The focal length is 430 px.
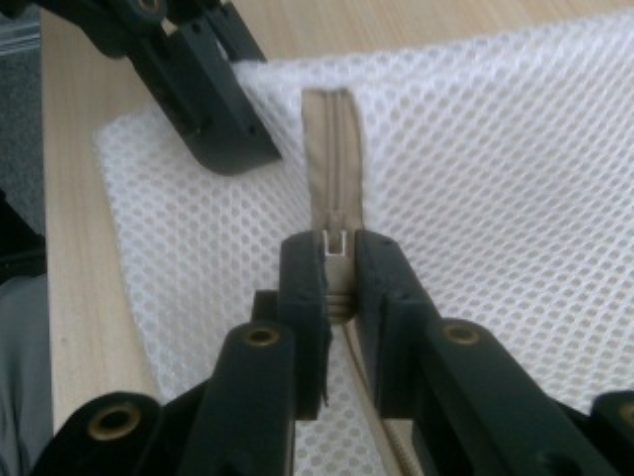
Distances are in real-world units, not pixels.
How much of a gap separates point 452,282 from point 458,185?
0.101 feet

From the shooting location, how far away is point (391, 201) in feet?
0.43

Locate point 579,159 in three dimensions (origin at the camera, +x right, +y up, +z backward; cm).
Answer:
(8.8, 2.6, -14.8)

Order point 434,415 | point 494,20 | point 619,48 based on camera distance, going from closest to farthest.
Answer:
point 434,415 < point 619,48 < point 494,20

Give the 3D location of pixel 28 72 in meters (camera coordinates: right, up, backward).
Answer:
(-0.720, 0.414, -1.034)

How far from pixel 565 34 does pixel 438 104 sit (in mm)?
50

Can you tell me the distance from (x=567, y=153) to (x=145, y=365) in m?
0.15

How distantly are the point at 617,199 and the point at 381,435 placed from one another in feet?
0.36

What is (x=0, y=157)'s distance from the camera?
0.95 m

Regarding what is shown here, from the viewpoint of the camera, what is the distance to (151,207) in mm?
141

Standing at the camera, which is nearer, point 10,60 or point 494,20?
point 494,20

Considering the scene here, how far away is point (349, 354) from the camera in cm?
12.0

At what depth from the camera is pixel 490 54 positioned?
5.23 inches

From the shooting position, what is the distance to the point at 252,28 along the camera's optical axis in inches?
7.20

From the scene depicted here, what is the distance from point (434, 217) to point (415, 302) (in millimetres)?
73

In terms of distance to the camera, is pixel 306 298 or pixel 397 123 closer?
pixel 306 298

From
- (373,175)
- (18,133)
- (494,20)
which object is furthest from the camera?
(18,133)

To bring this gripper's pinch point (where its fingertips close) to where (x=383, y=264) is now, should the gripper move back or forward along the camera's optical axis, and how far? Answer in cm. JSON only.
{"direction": "back", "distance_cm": 2.8}

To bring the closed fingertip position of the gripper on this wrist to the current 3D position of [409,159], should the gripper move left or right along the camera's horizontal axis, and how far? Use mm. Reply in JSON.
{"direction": "right", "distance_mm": 24}

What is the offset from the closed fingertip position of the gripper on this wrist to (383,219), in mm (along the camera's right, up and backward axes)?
(17, 12, -19)

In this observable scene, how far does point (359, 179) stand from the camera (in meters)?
0.11

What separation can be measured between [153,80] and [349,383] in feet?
0.34

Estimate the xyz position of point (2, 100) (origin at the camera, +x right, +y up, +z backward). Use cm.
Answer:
(-76.6, 33.7, -100.7)

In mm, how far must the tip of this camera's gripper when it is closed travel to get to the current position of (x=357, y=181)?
22

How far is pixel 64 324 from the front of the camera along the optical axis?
13.7 centimetres

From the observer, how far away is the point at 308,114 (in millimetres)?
105

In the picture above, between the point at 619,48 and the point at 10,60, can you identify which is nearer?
the point at 619,48
